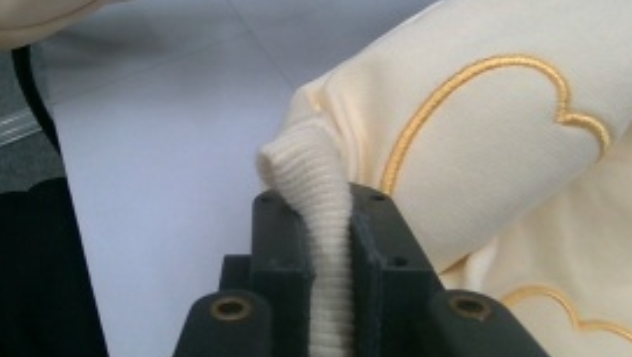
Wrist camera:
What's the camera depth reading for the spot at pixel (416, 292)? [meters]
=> 0.076
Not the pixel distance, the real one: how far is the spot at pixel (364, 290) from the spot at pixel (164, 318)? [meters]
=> 0.114
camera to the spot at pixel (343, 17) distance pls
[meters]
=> 0.275
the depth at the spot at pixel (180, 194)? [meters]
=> 0.206
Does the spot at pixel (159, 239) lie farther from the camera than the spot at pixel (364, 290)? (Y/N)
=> Y.
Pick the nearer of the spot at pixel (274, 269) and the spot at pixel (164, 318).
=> spot at pixel (274, 269)
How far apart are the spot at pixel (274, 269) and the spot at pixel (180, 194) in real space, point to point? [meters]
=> 0.140
